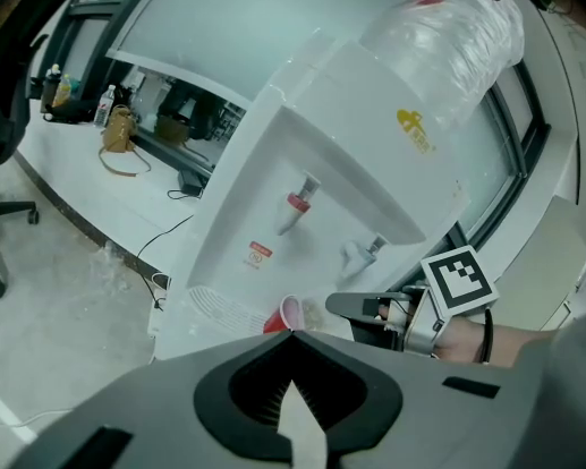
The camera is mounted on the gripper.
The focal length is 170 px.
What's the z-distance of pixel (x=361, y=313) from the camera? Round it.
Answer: 0.18 meters
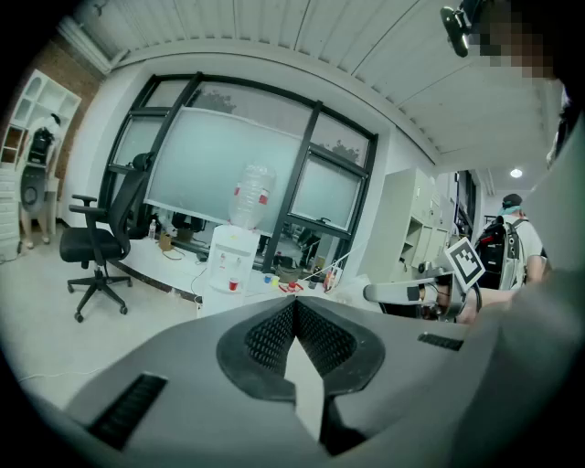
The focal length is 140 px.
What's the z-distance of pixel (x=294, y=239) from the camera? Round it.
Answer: 1.68 meters
